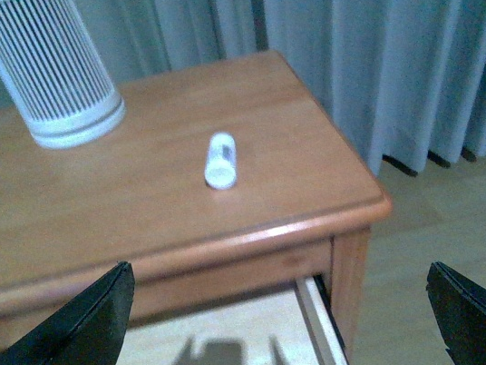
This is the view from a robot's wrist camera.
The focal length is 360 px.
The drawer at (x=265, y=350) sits 32.6 cm from the gripper's fingertips.
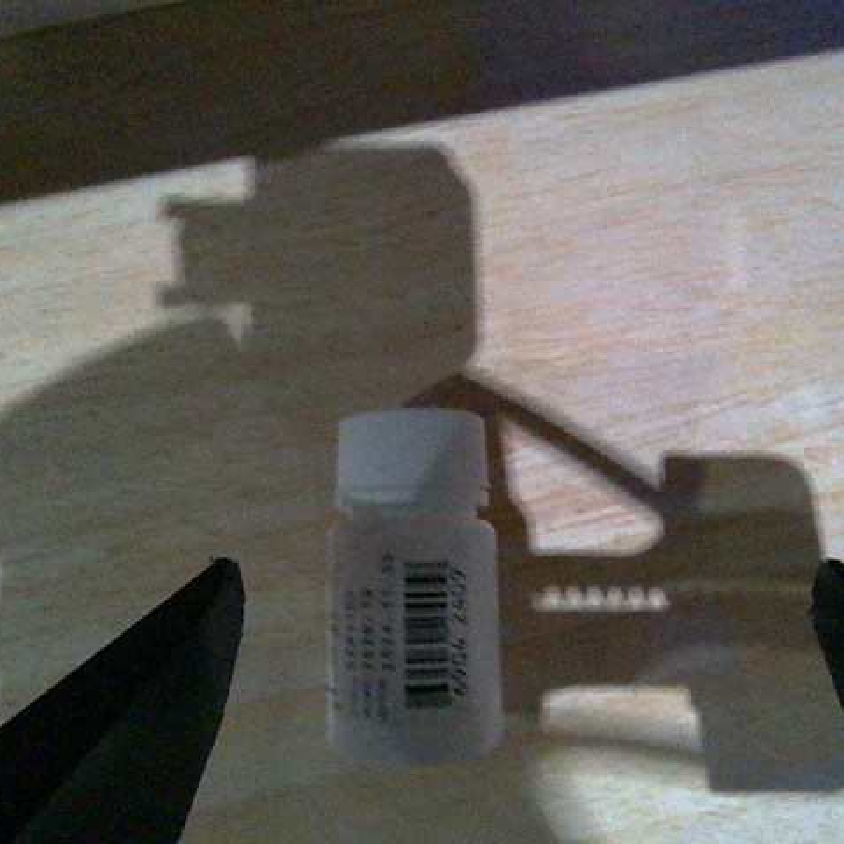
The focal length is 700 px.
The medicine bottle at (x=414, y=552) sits 1.8 cm from the gripper's fingertips.
